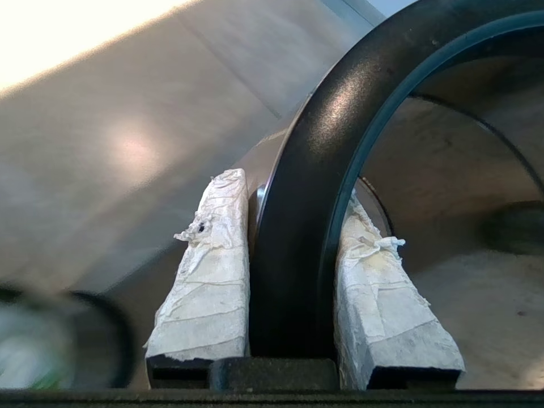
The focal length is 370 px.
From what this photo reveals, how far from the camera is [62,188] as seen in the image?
0.793 m

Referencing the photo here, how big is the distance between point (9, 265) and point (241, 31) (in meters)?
0.884

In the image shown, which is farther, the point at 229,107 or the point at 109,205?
the point at 229,107

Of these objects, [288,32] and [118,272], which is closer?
[118,272]

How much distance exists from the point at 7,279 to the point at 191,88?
2.053 ft

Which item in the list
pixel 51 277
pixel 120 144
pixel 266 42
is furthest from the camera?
pixel 266 42

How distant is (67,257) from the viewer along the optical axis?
2.408ft

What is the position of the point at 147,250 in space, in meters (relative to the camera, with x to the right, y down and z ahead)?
(-0.269, 0.101, 0.774)

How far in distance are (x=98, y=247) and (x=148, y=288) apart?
0.460ft

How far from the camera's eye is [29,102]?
87.2 centimetres

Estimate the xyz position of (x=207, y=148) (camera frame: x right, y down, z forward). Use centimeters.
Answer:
(-16.4, -13.7, 91.2)

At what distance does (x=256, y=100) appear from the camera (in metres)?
1.009

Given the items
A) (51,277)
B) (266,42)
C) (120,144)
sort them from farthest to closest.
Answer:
1. (266,42)
2. (120,144)
3. (51,277)

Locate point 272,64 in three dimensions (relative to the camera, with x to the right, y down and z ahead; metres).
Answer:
(-0.002, -0.409, 1.081)

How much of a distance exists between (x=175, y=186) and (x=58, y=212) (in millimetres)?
258

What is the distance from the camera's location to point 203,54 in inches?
41.21

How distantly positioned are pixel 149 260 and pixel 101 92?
1.554 feet

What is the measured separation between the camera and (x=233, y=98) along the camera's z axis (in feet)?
3.276

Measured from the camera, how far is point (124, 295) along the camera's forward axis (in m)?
0.725

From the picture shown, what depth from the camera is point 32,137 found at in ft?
2.732

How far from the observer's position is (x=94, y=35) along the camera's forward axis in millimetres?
1001

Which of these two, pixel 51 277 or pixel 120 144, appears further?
pixel 120 144

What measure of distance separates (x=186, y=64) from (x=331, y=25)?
1.674 ft
